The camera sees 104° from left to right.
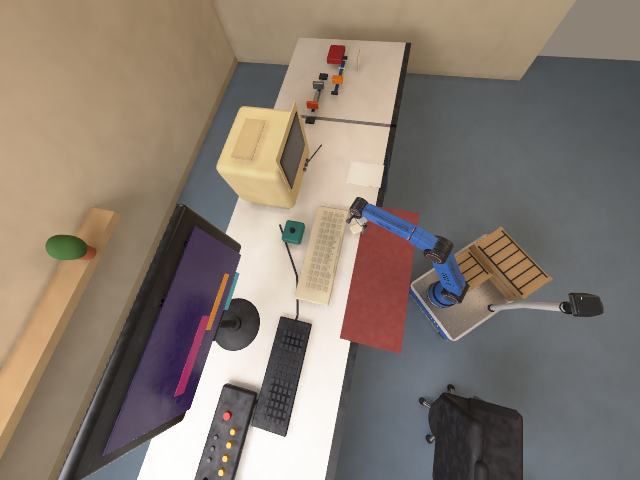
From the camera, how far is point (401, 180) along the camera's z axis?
2.709 m

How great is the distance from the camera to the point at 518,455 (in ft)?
4.868

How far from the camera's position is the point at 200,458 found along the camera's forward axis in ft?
4.844

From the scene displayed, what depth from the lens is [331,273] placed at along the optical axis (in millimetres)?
1689

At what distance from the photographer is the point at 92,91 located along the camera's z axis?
1.907m

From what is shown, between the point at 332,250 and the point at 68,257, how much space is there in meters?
1.791

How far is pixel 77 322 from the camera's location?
2.111m

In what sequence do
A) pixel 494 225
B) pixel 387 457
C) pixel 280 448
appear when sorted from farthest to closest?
pixel 494 225
pixel 387 457
pixel 280 448

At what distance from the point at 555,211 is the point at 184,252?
317.3 cm

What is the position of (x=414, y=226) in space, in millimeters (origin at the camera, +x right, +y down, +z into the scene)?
(498, -71, 1324)

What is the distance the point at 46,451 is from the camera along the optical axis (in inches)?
81.20

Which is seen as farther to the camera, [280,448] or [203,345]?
[280,448]

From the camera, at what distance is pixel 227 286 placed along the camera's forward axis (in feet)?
4.652

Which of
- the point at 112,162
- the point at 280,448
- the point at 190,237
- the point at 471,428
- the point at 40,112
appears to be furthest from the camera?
the point at 112,162

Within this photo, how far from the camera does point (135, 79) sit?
220.6 cm

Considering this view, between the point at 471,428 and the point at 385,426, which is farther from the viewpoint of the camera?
the point at 385,426

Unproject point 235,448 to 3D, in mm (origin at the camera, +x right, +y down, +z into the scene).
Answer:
(-480, 1184, 1425)

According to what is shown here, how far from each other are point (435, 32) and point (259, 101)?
215.3 cm

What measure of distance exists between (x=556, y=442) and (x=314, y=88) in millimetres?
3411

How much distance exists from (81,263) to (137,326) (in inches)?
60.15

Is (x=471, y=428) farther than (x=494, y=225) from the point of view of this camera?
No

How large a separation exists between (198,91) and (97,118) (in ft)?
4.237

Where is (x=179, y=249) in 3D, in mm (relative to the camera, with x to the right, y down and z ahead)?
(-566, 38, 1011)
